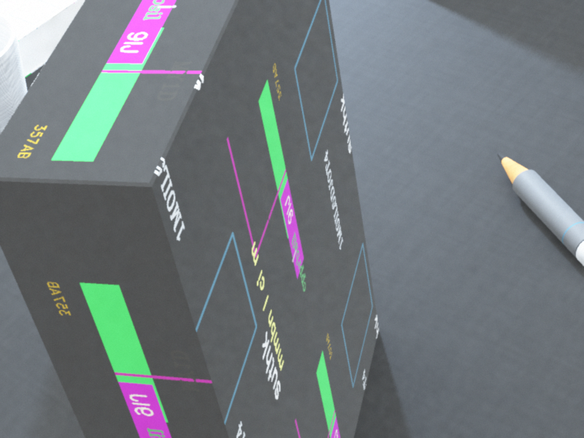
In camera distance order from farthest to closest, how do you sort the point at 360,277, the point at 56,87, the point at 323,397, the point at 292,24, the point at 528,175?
1. the point at 528,175
2. the point at 360,277
3. the point at 323,397
4. the point at 292,24
5. the point at 56,87

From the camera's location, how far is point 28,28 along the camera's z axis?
87.7 cm

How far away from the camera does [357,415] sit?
1.957ft

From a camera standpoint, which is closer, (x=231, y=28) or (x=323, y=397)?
(x=231, y=28)

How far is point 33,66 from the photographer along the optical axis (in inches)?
35.02

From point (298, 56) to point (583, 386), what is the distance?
0.248 meters

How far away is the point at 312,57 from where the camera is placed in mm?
480

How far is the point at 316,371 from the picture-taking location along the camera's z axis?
50.9 centimetres

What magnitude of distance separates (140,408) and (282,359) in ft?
0.253

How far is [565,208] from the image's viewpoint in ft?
2.187

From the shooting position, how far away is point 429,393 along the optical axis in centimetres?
60.5

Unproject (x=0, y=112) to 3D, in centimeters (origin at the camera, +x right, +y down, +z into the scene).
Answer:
(-19.3, -7.1, 77.2)

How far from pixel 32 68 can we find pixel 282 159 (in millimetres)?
496

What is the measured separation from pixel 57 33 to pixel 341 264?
0.437m

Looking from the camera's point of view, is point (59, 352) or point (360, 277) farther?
point (360, 277)

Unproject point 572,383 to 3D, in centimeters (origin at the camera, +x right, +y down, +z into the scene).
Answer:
(14.3, 8.4, 59.6)

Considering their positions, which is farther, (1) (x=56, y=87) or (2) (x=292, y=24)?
(2) (x=292, y=24)

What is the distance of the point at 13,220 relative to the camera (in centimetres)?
34.3

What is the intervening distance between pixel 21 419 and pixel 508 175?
1.041ft

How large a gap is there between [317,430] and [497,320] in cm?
15.9

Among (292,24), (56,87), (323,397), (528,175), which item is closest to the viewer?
(56,87)

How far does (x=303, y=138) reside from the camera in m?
0.471

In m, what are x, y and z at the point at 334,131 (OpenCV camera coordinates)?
(0.019, -0.039, 0.522)
